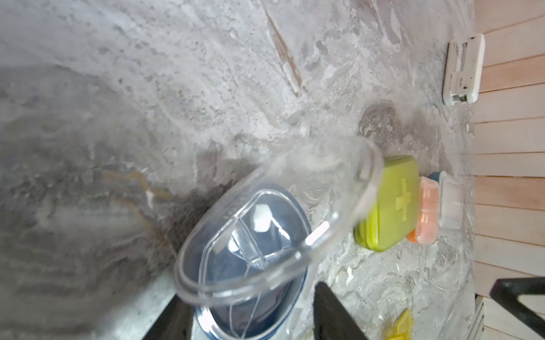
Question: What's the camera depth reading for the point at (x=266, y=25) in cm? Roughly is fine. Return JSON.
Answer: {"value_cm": 14}

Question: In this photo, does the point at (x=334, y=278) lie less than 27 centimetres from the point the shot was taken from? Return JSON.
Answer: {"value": true}

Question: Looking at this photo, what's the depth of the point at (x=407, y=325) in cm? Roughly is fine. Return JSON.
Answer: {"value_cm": 30}

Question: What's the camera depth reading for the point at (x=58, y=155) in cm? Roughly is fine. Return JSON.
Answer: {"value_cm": 8}

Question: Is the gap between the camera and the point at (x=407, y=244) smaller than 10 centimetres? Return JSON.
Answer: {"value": false}

